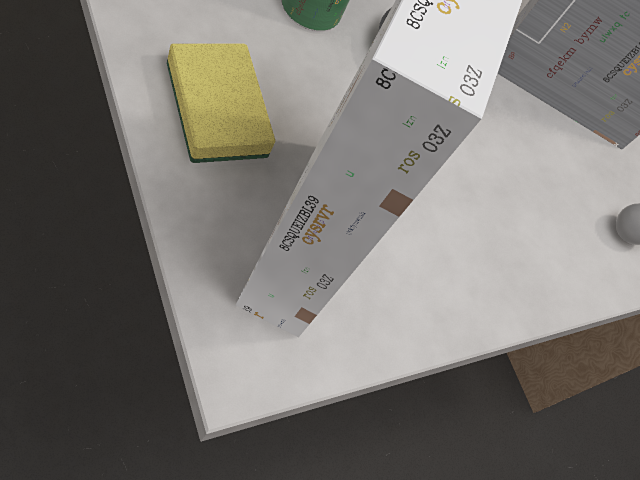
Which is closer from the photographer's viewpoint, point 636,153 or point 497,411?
point 636,153

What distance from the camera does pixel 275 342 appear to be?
0.572m

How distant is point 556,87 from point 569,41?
61 mm

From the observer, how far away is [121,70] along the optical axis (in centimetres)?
64.6

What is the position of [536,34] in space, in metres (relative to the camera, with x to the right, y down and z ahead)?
(0.225, -0.214, 0.746)

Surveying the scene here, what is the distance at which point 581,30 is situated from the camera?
722 mm

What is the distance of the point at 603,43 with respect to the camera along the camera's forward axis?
2.369 ft

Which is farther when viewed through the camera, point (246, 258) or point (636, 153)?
point (636, 153)

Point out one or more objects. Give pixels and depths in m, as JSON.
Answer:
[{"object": "sponge", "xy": [219, 102], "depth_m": 0.631}]

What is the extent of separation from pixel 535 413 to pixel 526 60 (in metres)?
1.156

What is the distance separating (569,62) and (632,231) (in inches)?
7.43

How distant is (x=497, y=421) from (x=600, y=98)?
107.4 centimetres

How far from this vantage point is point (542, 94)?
798 millimetres

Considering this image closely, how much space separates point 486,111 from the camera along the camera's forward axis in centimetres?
77.0

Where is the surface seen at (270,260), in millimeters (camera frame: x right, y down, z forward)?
(-35, 14, 500)

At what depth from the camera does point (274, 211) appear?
2.062 ft

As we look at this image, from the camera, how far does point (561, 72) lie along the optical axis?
76.7 cm

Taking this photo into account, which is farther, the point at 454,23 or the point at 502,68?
the point at 502,68
